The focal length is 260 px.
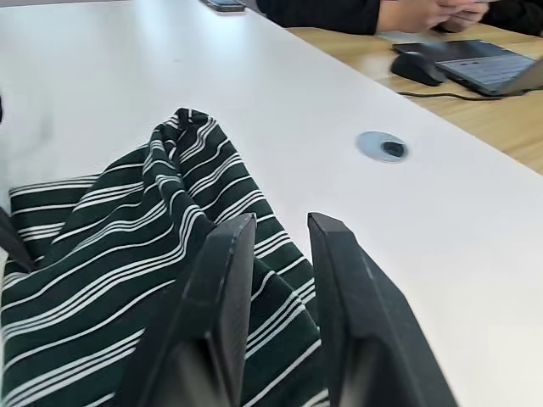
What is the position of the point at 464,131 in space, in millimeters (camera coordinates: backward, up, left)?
(-324, 104, -239)

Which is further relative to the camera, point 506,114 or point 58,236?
point 506,114

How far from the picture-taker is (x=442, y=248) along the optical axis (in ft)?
0.657

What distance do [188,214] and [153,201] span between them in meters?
0.038

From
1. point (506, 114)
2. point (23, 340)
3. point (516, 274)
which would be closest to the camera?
point (23, 340)

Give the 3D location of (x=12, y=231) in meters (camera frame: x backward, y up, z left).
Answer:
(-0.173, -0.011, 0.178)

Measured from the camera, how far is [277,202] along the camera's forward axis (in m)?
0.218

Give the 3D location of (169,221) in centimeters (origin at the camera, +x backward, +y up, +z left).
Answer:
(-18.0, -0.5, 7.3)

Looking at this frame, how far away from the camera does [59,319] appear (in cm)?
14.3

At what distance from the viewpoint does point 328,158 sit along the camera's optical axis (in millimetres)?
269

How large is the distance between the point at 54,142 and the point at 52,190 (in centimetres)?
9.1

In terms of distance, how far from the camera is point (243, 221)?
0.088 metres

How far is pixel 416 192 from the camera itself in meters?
0.242

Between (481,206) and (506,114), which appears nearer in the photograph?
(481,206)

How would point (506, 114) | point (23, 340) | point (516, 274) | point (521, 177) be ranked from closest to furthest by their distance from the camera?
point (23, 340)
point (516, 274)
point (521, 177)
point (506, 114)

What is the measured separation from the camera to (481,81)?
1.442 feet

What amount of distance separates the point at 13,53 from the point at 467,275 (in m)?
0.685

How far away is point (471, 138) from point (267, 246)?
0.994 ft

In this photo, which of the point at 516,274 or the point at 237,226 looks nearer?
the point at 237,226

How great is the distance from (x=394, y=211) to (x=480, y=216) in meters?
0.076

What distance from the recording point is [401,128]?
0.320 meters

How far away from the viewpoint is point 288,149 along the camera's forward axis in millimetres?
275

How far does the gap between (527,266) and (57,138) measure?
1.431 ft
